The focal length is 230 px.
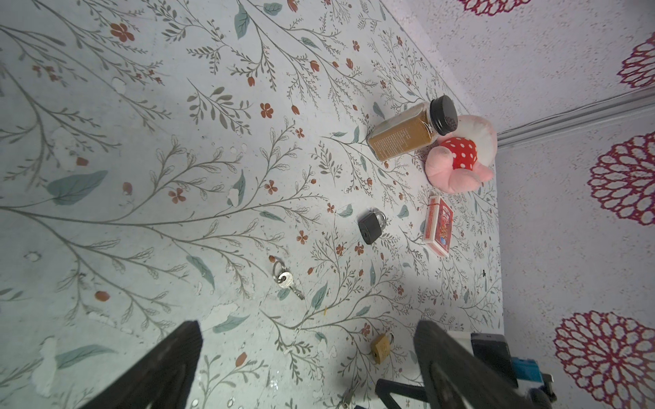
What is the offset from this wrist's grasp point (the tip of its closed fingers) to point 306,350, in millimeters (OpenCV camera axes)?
(-1, 95, 147)

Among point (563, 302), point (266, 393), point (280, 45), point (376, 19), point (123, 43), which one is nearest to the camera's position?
point (123, 43)

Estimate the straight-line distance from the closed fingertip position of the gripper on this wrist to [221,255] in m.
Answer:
0.134

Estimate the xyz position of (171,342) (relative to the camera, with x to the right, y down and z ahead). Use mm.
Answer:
(-47, 45, 79)

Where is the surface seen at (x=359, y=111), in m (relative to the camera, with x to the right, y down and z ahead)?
(0.077, -0.129, 0.344)

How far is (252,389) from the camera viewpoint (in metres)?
0.204

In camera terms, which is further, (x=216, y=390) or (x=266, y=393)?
(x=266, y=393)

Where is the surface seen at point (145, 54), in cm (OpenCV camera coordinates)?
(-13.5, -11.5, 19.0)

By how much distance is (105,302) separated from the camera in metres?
0.157

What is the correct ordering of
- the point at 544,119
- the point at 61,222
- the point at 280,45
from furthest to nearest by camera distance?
1. the point at 544,119
2. the point at 280,45
3. the point at 61,222

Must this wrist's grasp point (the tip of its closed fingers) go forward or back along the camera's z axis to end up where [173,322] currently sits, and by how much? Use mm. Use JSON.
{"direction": "forward", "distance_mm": 83}

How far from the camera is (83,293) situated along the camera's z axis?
0.151 metres

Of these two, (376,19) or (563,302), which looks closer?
(376,19)

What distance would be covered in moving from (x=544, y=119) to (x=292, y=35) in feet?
2.547

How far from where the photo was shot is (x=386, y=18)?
1.407 ft

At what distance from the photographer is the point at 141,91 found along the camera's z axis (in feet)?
0.607

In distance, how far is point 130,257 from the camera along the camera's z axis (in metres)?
0.168

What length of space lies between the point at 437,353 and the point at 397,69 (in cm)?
46.3

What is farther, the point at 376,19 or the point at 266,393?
the point at 376,19

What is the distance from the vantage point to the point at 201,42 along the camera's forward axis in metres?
0.218

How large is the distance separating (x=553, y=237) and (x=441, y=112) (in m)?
0.603

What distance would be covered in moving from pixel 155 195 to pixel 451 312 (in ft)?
1.641

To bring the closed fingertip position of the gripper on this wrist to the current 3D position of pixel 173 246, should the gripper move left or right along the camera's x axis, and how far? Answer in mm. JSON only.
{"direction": "left", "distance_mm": 107}

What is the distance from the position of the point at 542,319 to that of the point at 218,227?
0.784 m

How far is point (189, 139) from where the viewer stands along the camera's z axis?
0.660 feet

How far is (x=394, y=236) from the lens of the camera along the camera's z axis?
0.355 meters

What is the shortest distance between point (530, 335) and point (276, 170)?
2.458ft
